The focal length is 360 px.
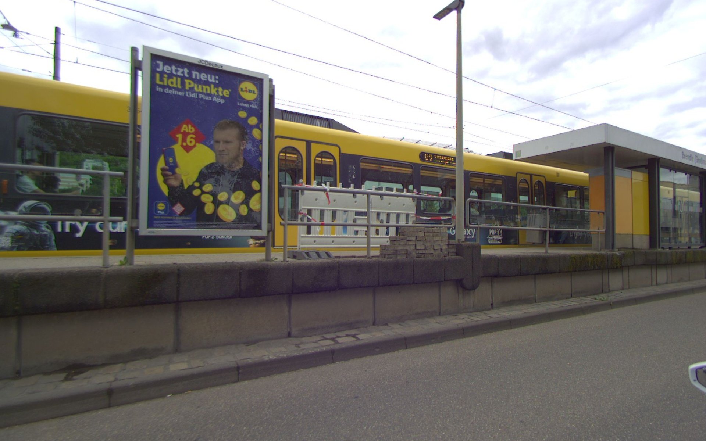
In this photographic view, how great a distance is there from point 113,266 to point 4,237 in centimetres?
294

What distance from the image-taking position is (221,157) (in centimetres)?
404

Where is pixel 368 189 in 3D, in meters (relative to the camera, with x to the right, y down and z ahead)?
(0.20, -0.53, 5.87)

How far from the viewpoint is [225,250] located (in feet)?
18.9

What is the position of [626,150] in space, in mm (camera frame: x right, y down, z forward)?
(6858, -1759, 9159)

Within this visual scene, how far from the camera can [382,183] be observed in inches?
235

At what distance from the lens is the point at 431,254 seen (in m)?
5.39

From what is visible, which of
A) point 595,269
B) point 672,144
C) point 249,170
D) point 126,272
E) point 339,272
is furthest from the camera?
point 672,144

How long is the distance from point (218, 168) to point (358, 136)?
4316mm

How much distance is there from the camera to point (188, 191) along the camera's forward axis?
12.6 ft

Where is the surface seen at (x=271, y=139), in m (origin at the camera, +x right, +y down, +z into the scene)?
(-0.99, -0.94, 4.22)

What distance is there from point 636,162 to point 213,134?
11.8 metres

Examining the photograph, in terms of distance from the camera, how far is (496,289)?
6.23m

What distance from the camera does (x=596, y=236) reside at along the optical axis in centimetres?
875

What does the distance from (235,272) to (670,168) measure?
40.9 feet

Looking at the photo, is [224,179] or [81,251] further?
[81,251]

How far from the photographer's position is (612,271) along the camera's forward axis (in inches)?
328

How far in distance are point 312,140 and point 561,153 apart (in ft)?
22.0

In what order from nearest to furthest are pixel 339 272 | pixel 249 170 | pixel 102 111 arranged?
pixel 249 170 → pixel 339 272 → pixel 102 111

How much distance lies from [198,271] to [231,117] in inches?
66.2

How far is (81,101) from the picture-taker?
5346 millimetres

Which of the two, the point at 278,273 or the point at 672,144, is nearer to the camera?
the point at 278,273

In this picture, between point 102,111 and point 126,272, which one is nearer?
point 126,272
